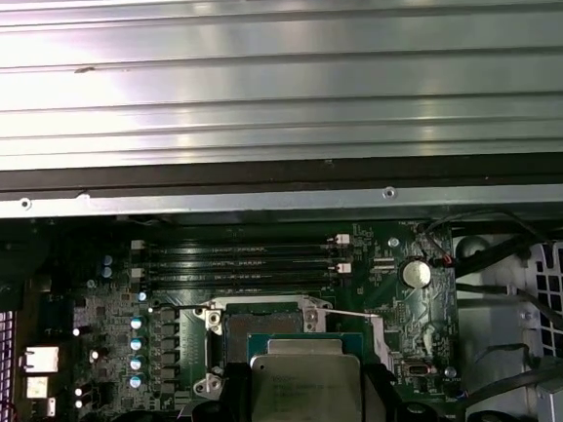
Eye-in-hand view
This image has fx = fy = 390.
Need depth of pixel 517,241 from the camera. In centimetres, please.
Approximately 29.1 centimetres.
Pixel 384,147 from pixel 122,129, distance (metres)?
0.223 metres
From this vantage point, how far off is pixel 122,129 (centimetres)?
It's 32.9 centimetres away.
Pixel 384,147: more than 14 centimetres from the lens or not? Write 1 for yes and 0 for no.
1
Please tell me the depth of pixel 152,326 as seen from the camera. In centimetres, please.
Roughly 28.3 centimetres.
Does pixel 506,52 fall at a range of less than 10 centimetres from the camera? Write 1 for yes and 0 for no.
0
